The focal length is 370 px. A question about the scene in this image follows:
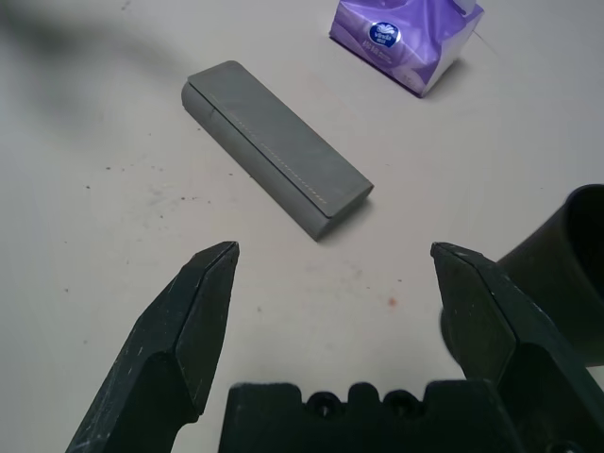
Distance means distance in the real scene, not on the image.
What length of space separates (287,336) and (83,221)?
0.140 meters

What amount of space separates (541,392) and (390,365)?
156 millimetres

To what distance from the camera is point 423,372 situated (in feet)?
0.731

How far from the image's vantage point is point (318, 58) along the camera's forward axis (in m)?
0.358

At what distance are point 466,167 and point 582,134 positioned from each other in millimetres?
181

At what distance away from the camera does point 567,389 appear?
0.220ft

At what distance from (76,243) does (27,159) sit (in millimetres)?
70

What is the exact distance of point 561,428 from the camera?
0.068m

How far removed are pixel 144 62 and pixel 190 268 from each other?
0.266 meters

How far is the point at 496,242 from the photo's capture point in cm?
29.1

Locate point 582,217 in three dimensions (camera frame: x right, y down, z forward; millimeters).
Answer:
(136, -3, 177)

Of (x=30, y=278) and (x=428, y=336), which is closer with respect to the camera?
(x=30, y=278)

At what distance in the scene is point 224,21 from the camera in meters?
0.354

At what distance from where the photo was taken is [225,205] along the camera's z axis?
0.250 metres

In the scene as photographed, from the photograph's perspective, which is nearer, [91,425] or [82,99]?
[91,425]

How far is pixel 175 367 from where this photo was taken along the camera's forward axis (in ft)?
0.250

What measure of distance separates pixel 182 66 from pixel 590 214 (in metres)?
0.300

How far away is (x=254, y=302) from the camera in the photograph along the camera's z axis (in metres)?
0.221

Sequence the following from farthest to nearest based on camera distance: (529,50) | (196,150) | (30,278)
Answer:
(529,50)
(196,150)
(30,278)

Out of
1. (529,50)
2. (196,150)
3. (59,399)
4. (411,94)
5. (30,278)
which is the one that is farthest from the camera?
(529,50)

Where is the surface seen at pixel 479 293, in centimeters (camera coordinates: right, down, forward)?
(4.5, 1.7, 9.2)

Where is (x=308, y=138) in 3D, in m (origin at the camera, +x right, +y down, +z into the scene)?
(0.006, -0.060, 0.261)
